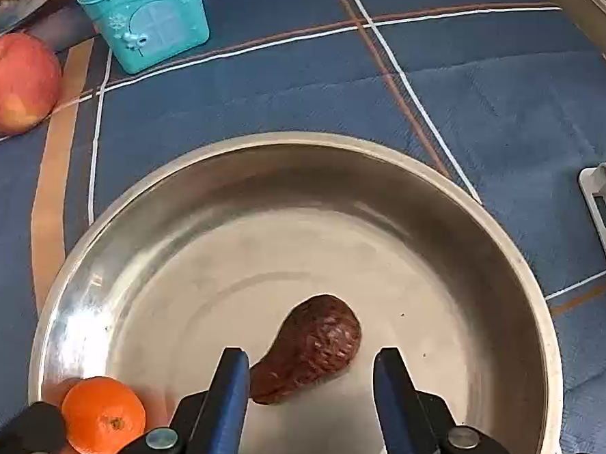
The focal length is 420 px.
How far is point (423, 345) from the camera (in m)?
0.179
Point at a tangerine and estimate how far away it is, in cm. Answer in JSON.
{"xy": [103, 417], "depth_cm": 14.9}
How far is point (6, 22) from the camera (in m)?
0.247
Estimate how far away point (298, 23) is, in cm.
26.7
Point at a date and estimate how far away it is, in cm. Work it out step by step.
Position in the image: (308, 347)
Endpoints: (276, 335), (336, 377)
Apparent size = √((336 − 276)² + (377 − 335)²) = 73 px
True size ≈ 2.8 cm
Depth = focal length × true size ÷ apparent size = 420 × 2.8 ÷ 73 = 16.1 cm
